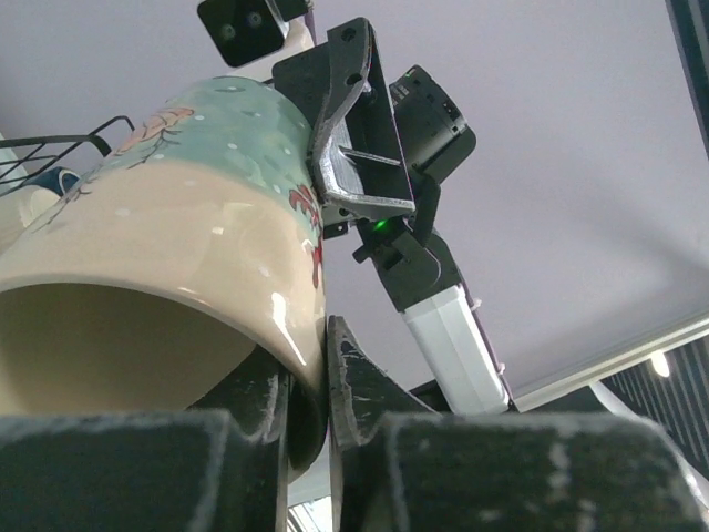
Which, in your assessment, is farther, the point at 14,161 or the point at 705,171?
the point at 705,171

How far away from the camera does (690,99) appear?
0.743 metres

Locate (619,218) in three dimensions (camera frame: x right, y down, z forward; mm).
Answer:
(422, -75, 787)

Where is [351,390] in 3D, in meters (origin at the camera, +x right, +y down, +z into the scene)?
(-0.001, 0.022, 0.085)

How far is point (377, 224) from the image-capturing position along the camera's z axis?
0.352 m

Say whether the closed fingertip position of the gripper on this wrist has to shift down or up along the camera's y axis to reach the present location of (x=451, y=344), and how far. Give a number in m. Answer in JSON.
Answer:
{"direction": "down", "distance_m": 0.050}

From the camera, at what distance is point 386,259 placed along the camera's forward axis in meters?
0.361

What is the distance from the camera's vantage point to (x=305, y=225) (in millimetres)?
136

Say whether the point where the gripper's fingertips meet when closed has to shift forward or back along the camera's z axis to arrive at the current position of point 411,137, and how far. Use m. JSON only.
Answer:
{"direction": "forward", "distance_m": 0.169}

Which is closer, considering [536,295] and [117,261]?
[117,261]

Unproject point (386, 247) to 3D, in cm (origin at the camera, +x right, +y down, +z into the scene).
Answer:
(2.3, -1.4, 35.5)

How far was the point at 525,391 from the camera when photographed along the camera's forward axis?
0.865 metres

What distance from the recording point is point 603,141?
751 mm

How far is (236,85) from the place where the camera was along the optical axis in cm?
17.9

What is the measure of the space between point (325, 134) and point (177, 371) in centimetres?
10.3

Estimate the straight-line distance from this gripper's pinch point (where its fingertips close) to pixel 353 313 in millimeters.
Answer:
666

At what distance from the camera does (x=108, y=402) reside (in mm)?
140

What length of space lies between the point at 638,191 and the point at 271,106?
0.769 m

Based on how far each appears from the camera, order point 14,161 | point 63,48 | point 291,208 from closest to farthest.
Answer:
point 291,208
point 14,161
point 63,48

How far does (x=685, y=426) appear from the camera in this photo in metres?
3.702

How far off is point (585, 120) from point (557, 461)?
816 millimetres

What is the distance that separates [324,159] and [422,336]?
0.269m

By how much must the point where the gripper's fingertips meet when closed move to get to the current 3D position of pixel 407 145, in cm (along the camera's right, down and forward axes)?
(4.6, -9.8, 17.0)

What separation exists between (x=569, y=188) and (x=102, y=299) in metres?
0.759

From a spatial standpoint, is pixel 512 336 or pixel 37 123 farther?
pixel 512 336

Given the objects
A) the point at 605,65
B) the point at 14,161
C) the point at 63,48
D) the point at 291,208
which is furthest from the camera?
the point at 605,65

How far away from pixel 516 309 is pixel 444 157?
550 millimetres
